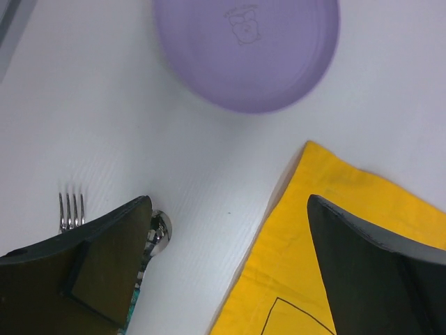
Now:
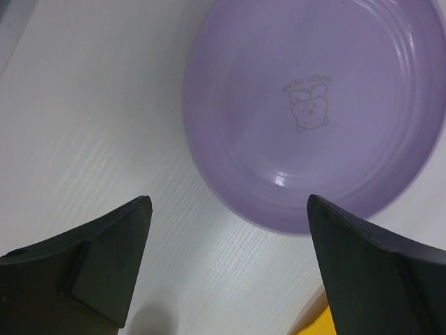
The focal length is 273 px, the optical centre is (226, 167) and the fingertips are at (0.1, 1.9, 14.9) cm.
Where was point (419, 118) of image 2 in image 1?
[324, 27]
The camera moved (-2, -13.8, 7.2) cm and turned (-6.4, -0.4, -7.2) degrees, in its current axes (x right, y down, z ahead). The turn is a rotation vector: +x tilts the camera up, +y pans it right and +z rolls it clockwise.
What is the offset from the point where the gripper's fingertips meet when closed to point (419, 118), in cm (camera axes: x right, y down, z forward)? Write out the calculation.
In image 1: (324, 27)
Lens distortion: small
With the camera's turn undone = (324, 27) rotated by (6.4, 0.4, 7.2) degrees = (353, 0)
Parallax in y = 0 - 118 = -118 px
Pixels from centre = 0 - 167 = -167 px
Depth = (focal length · move down - pixels from centre · move ahead) / parallax = (273 · (-13.8) - (-167) · 7.2) / (-118) = (-3767.4 - (-1202.4)) / (-118) = -2565 / (-118) = 21.7 cm
Right of the camera ≈ 15.5 cm
Down from the camera ≈ -4.0 cm
From the fingertips = (right, down, depth) - fingertips = (15.5, -4.0, 21.7) - (0.1, 1.9, 14.9) = (15.4, -5.9, 6.8) cm
Between the fingers? no
